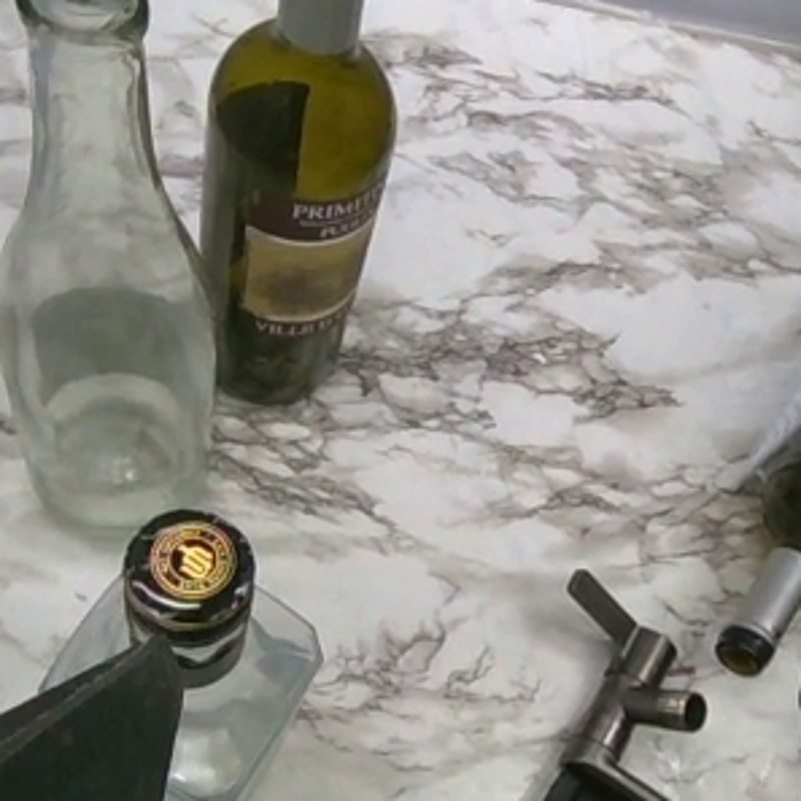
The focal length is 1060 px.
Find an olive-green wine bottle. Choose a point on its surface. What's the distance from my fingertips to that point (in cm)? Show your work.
Where the fingertips would meet: at (489, 673), depth ≈ 14.9 cm
Olive-green wine bottle: at (303, 109), depth ≈ 39.5 cm
Forward = object depth - fingertip depth = 39.5 - 14.9 = 24.6 cm
Right of the fingertips ≈ -8.1 cm
Down from the fingertips ≈ -18.0 cm
Straight-line distance = sqrt(forward^2 + right^2 + down^2) = sqrt(24.6^2 + (-8.1)^2 + (-18.0)^2) = 31.5 cm
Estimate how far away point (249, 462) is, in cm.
55.0
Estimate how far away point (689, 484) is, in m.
0.63
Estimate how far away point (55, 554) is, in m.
0.50
